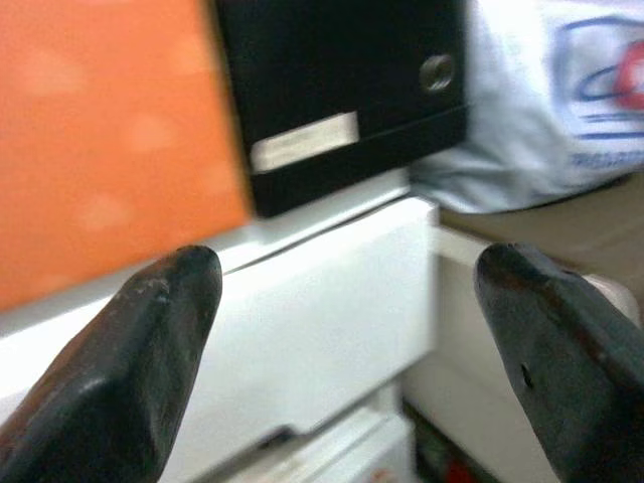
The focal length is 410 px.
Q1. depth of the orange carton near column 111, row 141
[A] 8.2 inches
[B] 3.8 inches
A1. [A] 8.2 inches

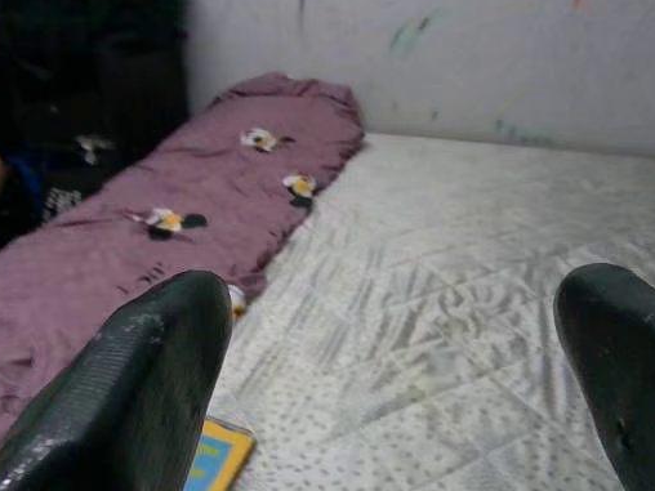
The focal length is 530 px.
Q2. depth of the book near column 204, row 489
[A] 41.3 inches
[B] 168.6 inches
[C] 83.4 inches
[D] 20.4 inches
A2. [D] 20.4 inches

